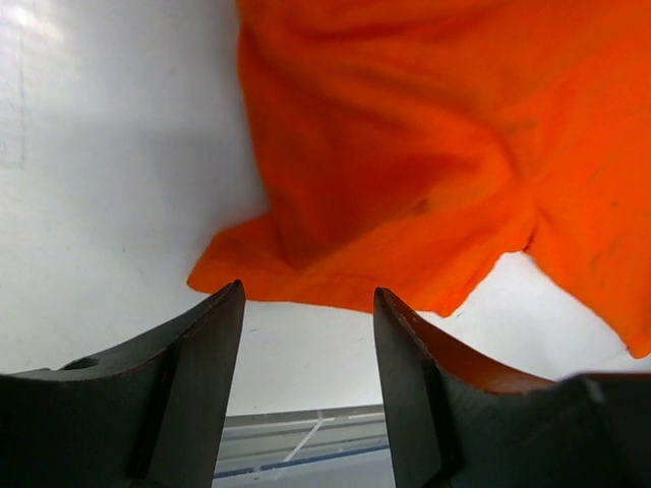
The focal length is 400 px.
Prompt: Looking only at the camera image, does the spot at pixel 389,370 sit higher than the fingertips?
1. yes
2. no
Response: 2

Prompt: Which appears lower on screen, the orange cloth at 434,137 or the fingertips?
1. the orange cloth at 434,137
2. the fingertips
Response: 2

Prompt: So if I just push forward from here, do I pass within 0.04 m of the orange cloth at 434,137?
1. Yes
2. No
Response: 2

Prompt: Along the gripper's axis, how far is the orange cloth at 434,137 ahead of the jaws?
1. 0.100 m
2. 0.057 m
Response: 2

